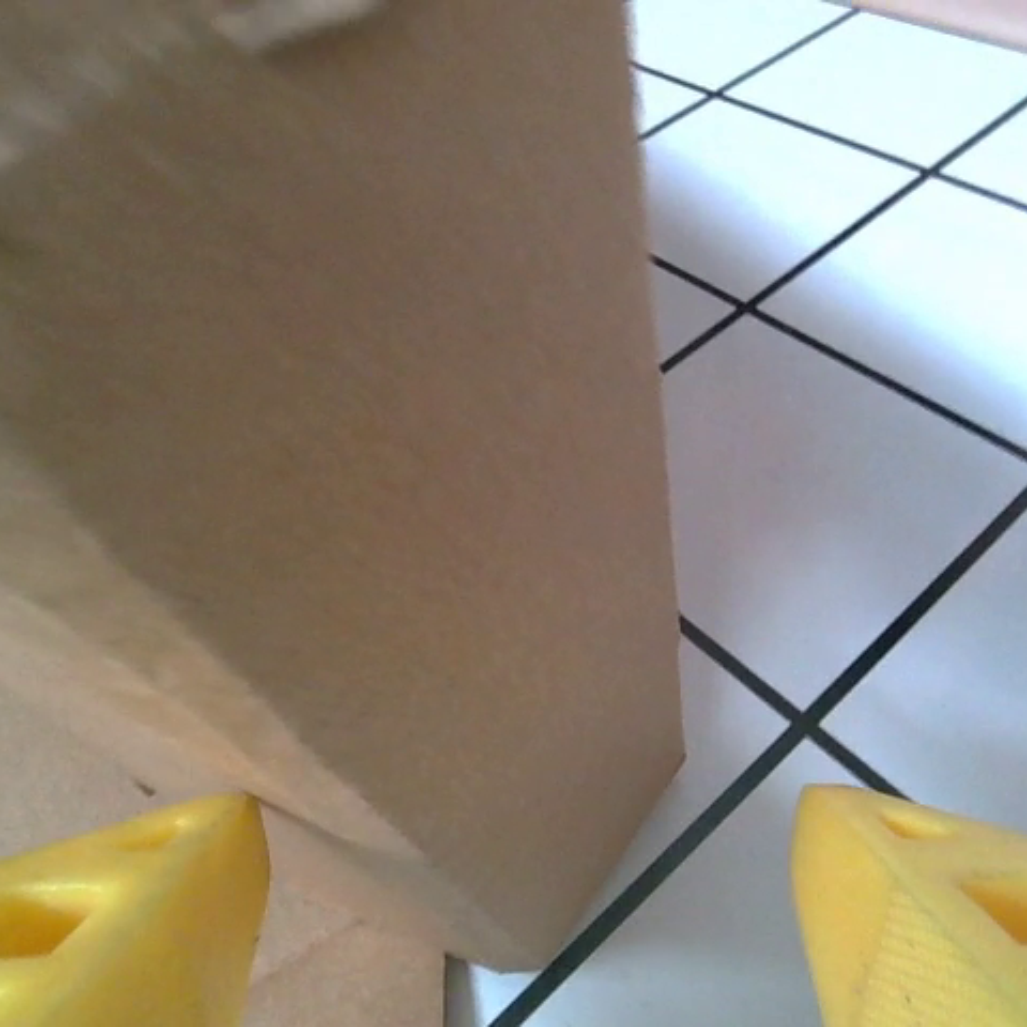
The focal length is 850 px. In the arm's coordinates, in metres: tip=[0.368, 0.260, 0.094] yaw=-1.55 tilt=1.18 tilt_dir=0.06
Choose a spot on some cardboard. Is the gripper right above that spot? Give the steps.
Cardboard: at (244, 405)
Going straight down, the gripper lands at: (570, 1001)
Error right in the image ≈ -0.012 m
Error up in the image ≈ 0.005 m
Image right, in the arm's axes = (cos(yaw), sin(yaw)) = (cos(-1.55), sin(-1.55)) = (0.021, -1.000)
Image up, in the arm's axes = (-sin(yaw), cos(yaw)) = (1.000, 0.021)
Move = error right * image right + error up * image up = -0.012 * (0.021, -1.000) + 0.005 * (1.000, 0.021) = (0.005, 0.012) m
Goal = tip + move = (0.368, 0.260) + (0.005, 0.012) = (0.373, 0.272) m
Distance to move = sqrt(0.005^2 + 0.012^2) = 0.013 m
Lined up (within 0.02 m)? 0.013 < 0.02, so yes
